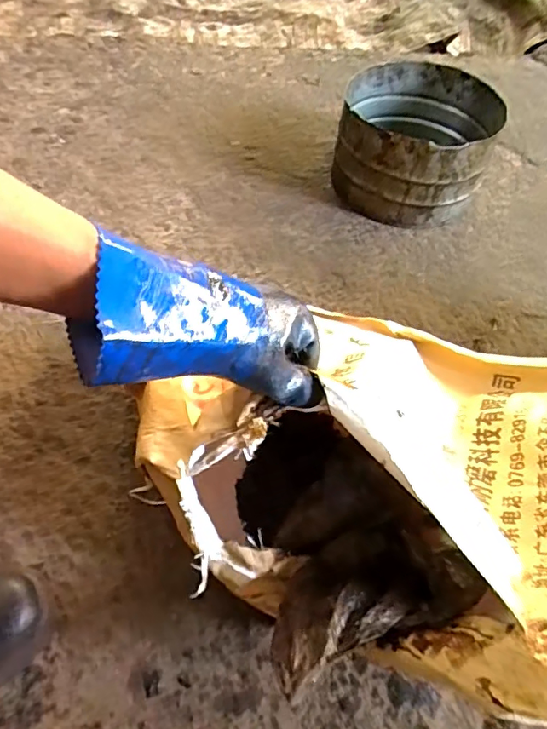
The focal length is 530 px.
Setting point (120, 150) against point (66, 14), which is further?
point (66, 14)

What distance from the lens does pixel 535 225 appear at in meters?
0.918

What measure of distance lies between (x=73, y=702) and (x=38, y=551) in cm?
14.5

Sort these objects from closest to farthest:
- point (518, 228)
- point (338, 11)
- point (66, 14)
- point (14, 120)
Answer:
point (518, 228), point (14, 120), point (66, 14), point (338, 11)

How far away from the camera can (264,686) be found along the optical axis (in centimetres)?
48.2

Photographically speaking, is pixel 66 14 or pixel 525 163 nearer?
pixel 525 163

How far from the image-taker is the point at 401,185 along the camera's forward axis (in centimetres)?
81.7

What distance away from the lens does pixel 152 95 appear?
3.512 feet

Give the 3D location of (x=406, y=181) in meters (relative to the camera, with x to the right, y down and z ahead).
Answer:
(0.204, -0.280, 0.806)

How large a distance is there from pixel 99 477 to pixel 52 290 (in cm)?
32.7

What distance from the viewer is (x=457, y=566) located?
46.0cm

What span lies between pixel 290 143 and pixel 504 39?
116.8 centimetres

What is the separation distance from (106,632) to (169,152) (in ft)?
2.604

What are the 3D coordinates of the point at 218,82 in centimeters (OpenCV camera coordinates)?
(-11.8, -60.9, 113.4)

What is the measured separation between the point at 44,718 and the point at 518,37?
6.677 ft

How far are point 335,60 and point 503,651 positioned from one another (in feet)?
3.988

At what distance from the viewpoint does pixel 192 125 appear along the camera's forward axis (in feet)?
3.354

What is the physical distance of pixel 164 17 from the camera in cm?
167.7

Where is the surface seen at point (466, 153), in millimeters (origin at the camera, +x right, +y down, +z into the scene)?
(287, -313, 781)

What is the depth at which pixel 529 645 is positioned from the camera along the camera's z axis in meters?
0.361

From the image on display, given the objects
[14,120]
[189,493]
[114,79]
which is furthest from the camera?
[114,79]

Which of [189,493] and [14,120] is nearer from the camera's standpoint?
[189,493]

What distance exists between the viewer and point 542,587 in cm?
40.2
